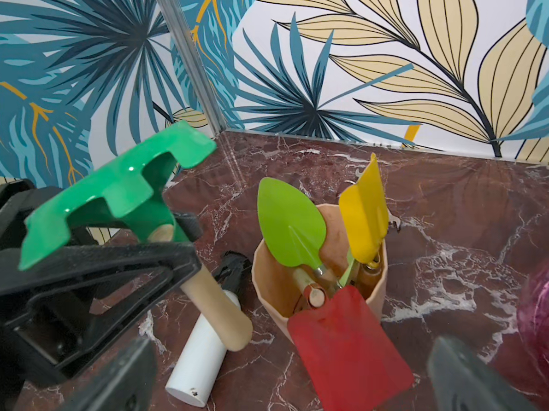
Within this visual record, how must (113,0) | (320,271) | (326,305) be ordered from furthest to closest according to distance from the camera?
(113,0), (320,271), (326,305)

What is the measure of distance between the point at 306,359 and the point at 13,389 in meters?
0.170

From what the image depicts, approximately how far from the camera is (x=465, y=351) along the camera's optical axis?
8.4cm

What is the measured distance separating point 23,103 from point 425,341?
2.246 ft

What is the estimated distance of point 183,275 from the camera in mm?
161

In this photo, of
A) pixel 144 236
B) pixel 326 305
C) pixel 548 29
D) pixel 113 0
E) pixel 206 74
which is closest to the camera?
pixel 144 236

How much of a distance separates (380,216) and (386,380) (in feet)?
0.400

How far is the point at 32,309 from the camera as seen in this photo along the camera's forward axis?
0.136m

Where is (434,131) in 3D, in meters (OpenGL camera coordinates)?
(0.304, 0.132, -0.561)

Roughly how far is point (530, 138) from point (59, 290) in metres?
0.631

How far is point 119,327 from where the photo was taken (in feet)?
0.534

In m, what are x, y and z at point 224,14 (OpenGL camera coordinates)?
(-0.107, 0.385, -0.643)

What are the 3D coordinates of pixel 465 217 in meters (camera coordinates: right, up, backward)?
(0.281, -0.015, -0.443)

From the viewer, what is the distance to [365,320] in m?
0.240

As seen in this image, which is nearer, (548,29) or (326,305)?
(326,305)

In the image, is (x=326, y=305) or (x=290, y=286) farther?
(x=290, y=286)

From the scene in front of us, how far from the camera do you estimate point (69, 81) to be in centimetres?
57.7

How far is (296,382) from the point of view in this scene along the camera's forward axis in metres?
0.365

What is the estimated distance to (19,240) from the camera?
15.1 centimetres

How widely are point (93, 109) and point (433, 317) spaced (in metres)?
0.672

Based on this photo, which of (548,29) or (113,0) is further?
(113,0)

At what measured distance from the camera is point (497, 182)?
0.469 metres

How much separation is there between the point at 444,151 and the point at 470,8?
0.240 meters
